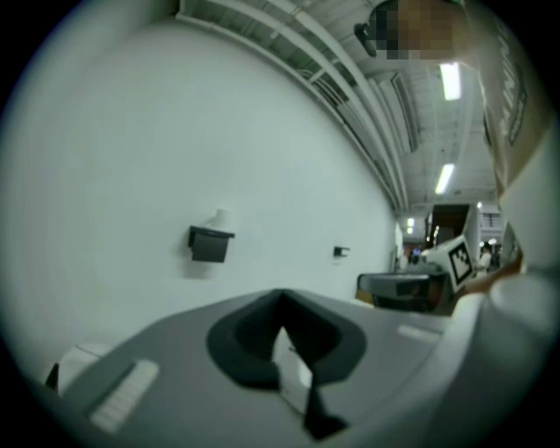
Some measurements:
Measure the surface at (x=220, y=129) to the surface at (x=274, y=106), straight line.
47.0cm.

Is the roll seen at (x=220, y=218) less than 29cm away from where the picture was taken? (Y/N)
N.

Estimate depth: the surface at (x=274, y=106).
73.5cm.

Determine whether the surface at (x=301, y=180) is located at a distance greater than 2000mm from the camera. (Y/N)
N.

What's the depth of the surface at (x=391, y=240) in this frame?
330.9cm.

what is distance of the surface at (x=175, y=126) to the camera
41.3cm.

